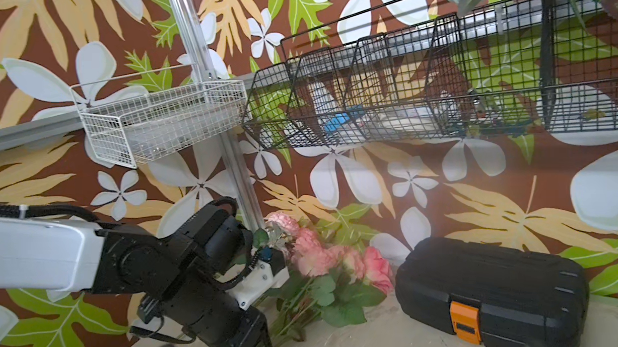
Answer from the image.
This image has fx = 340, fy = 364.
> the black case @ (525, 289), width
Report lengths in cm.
14.0 cm
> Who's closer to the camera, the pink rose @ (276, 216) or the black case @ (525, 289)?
the black case
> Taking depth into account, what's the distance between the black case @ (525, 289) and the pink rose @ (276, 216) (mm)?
484 mm
